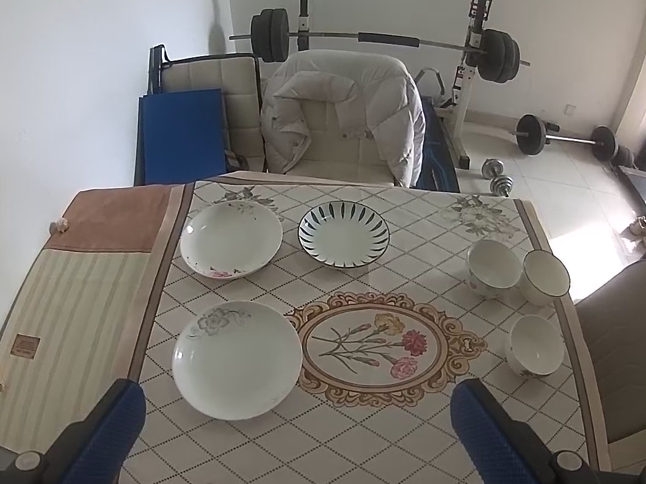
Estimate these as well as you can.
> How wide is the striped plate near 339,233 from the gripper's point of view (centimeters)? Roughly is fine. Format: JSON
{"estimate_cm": 19}
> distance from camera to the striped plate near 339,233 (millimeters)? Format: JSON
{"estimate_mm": 761}
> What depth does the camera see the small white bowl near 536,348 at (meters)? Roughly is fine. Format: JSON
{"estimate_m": 0.56}
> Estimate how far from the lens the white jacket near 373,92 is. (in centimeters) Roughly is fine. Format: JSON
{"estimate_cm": 115}
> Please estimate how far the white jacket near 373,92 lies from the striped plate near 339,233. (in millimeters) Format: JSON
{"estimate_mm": 686}
